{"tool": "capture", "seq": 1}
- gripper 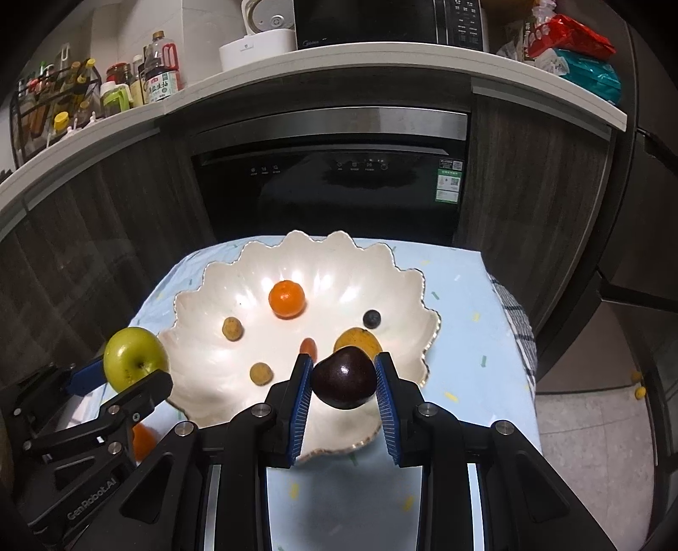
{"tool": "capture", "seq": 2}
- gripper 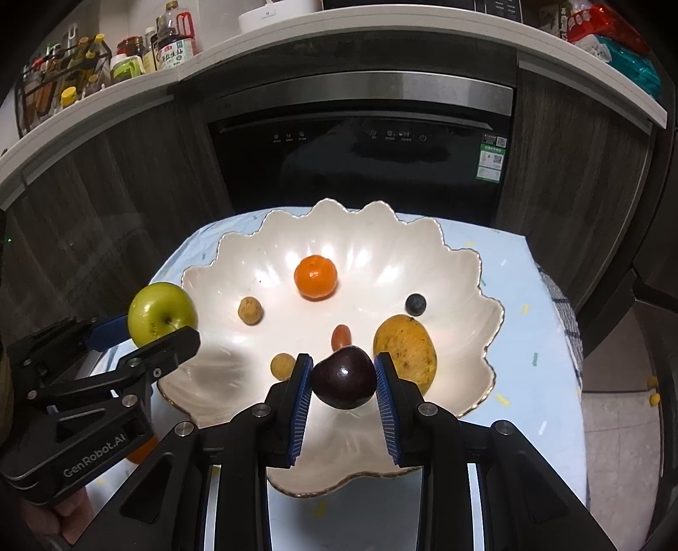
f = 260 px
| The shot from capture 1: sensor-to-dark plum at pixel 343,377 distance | 0.10 meters |
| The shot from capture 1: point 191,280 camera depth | 0.39 meters |
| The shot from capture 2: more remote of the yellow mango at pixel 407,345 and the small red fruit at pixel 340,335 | the small red fruit |
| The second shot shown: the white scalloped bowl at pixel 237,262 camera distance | 0.27 meters |
